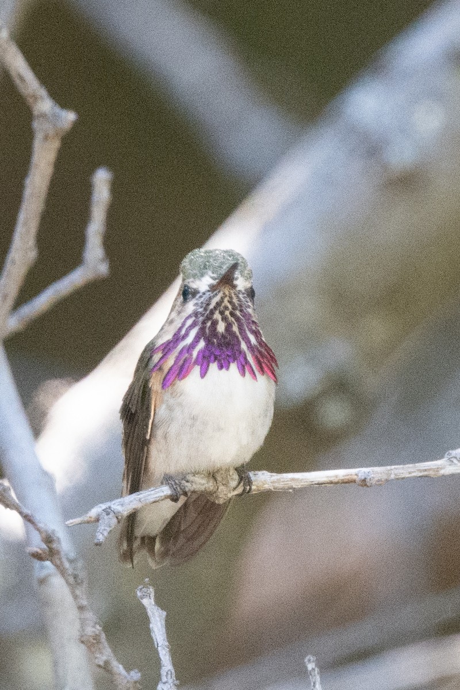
Q1. How far is the hummingbird near (196,403) from where the picture was taken? Reply in plain English.
A1. The distance from the camera to the hummingbird near (196,403) comes out to 28.0 centimetres.

Q2. The spot at (336,443) — depth? Reply in plain English.
A2. Looking through the camera, the spot at (336,443) is about 38.9 centimetres away.

Q3. I'd like to know the distance between the hummingbird near (196,403) and the spot at (441,118). Reply in plain English.
A3. The Euclidean distance from the hummingbird near (196,403) to the spot at (441,118) measures 15.1 centimetres.

